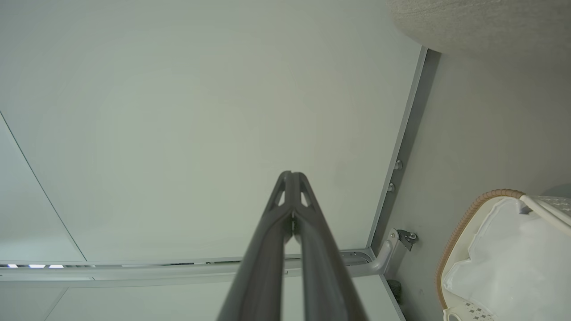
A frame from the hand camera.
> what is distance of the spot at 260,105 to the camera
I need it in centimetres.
Roughly 61.6 cm
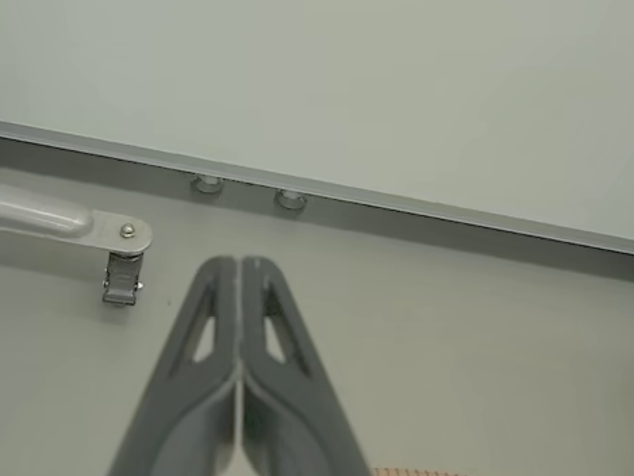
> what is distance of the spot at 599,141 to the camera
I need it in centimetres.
Roughly 69.5 cm
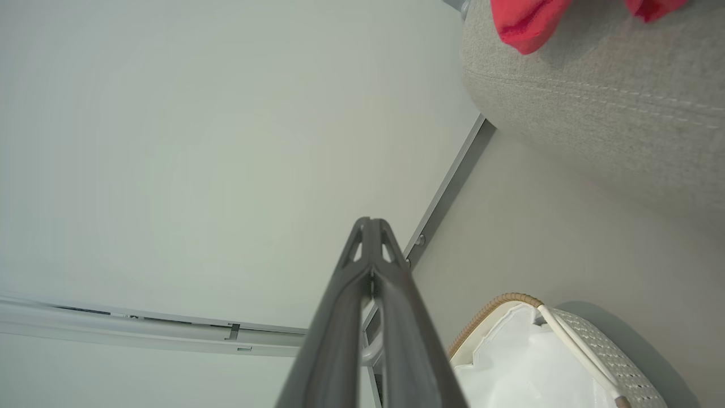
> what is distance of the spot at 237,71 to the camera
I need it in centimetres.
Roughly 51.8 cm
